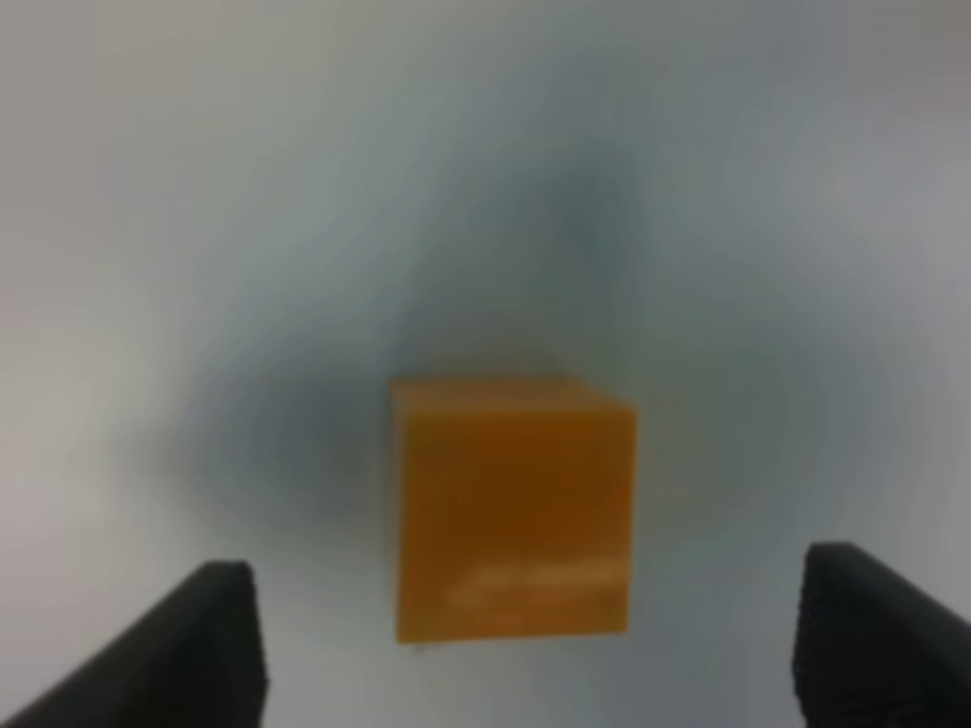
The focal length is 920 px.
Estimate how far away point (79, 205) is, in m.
0.176
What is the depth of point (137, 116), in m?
0.177
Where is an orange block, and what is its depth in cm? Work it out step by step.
Location: (513, 476)
Edge pixels: (399, 511), (630, 505)
Apparent size = √((630 - 399)² + (511 - 505)²) = 231 px
Real size ≈ 4.0 cm
Depth = focal length × real size / apparent size = 920 × 4.0 / 231 = 15.9 cm
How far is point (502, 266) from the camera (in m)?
0.192
